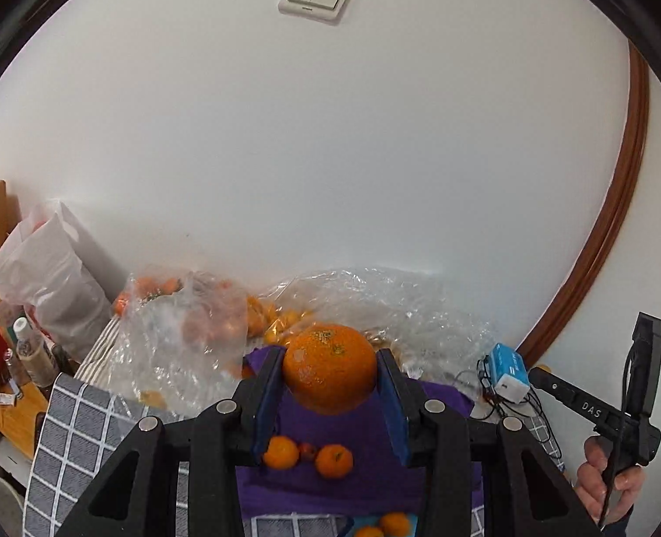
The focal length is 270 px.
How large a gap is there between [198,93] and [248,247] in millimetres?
264

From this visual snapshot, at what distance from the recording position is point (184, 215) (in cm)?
38.6

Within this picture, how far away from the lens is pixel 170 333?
0.917 ft

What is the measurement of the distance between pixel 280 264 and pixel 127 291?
24.7 centimetres

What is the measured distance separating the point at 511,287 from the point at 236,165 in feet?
2.014

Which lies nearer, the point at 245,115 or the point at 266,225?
the point at 245,115

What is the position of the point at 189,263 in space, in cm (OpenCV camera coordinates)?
(-24.4, -1.1, 42.2)

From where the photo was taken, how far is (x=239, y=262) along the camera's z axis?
1.414ft

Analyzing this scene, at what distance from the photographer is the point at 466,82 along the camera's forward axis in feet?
1.034

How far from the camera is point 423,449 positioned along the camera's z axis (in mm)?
61

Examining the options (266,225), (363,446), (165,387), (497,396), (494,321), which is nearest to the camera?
(165,387)

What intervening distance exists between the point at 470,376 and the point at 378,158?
46.2 centimetres

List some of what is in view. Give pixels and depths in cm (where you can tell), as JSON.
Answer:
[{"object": "grey checked cloth", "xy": [71, 424]}, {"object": "purple towel", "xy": [369, 472], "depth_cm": 25.7}, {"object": "small red fruit", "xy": [307, 451], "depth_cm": 24.6}]

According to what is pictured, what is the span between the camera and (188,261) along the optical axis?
0.421 m

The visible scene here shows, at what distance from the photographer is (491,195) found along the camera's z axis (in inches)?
16.47

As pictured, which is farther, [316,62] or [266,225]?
[266,225]

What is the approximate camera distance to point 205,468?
47 mm

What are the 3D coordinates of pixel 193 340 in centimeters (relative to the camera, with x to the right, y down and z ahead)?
(-16.7, 8.6, 29.0)
